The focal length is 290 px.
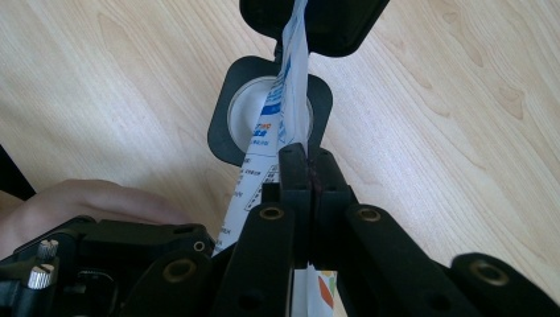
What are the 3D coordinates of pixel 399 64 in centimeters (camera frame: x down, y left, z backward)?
(-9.2, -11.9, -27.6)

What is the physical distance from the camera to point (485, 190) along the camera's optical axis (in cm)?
28.1

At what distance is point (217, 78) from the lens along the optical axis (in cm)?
26.6

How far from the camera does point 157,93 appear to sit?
10.36 inches

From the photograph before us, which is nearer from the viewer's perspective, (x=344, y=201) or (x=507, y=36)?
(x=344, y=201)

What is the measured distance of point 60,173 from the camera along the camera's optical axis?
258mm

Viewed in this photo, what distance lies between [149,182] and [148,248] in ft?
0.462

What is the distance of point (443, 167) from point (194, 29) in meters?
0.273

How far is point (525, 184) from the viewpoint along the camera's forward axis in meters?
0.283

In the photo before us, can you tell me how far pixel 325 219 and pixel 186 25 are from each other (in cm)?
25.2

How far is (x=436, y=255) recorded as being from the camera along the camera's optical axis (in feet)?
0.914

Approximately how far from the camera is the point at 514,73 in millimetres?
282

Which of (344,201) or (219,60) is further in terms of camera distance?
(219,60)

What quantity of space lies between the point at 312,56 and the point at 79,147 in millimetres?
232

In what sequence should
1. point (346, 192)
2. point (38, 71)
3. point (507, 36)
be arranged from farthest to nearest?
point (507, 36)
point (38, 71)
point (346, 192)

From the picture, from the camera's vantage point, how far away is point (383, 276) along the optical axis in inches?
2.09

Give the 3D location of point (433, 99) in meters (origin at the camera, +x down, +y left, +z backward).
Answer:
(-0.058, -0.154, -0.278)

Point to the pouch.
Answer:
[280,119]
